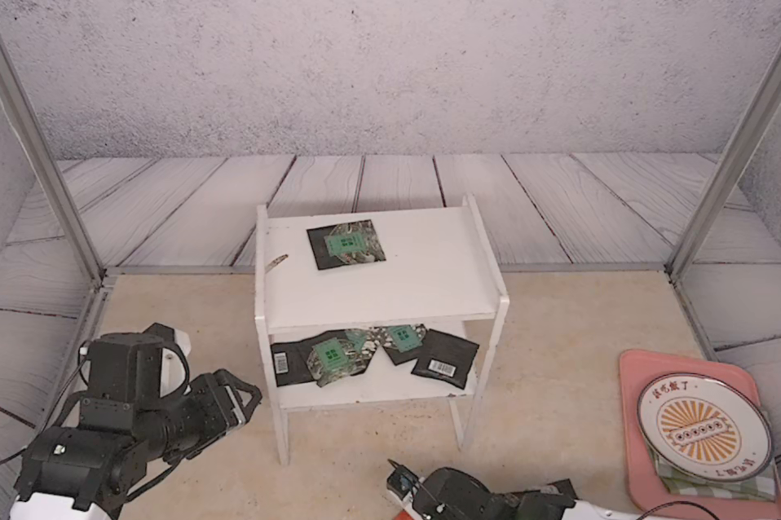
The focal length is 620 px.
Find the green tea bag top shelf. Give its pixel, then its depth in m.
(350, 242), 0.800 m
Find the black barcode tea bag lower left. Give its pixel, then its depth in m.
(289, 360), 0.891 m
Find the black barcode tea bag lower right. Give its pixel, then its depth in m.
(440, 357), 0.883 m
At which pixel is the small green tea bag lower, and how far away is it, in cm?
(403, 343), 91.0 cm
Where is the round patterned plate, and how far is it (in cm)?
(701, 425), 98.6 cm
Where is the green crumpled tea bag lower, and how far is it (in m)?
(346, 354), 0.887 m
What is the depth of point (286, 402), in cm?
84.9
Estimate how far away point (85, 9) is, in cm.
89.4
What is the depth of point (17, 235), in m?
1.002
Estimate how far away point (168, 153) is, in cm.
107.9
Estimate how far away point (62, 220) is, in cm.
114.3
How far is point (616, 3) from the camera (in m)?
0.893
